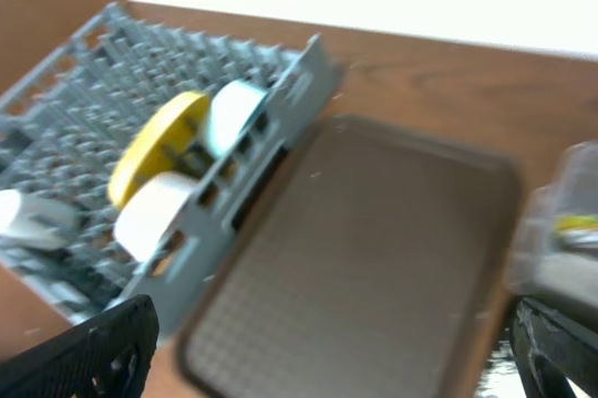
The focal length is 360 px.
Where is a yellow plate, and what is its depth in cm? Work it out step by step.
Location: (168, 132)
Endpoints: (114, 204), (200, 92)
Apparent size = √((200 − 114)² + (204 − 92)²) = 141 px
Actual size ≈ 16.4 cm
Distance = focal length × actual size / apparent size = 360 × 16.4 / 141 = 41.9 cm
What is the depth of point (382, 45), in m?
0.625
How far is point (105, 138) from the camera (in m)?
0.639
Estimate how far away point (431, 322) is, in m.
0.382
